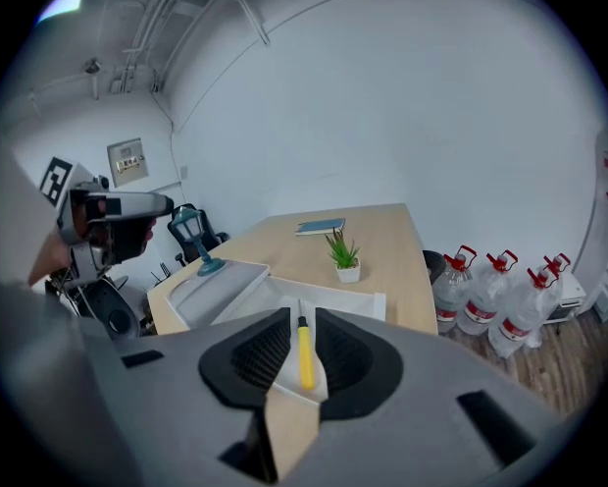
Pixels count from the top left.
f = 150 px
is the point at (236, 289) nearer to camera compared to the screwdriver at (305, 354) nope
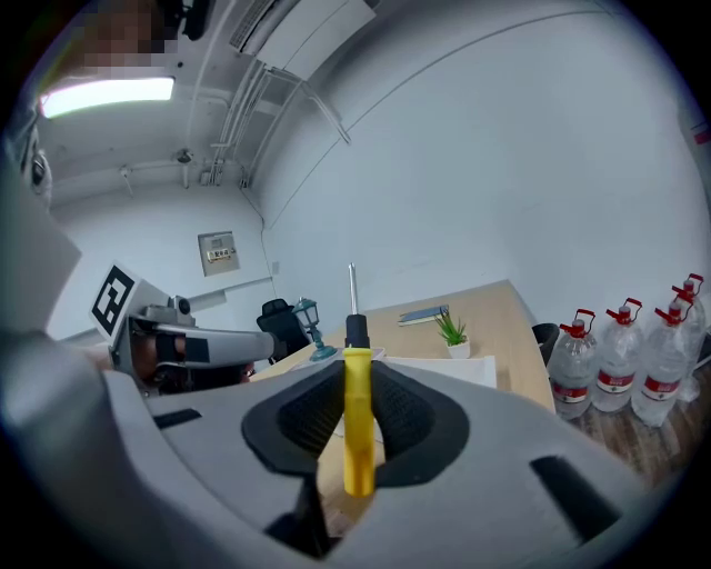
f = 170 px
is the point at (443, 148) nearer to camera compared to the yellow-handled screwdriver at (357, 433) nope
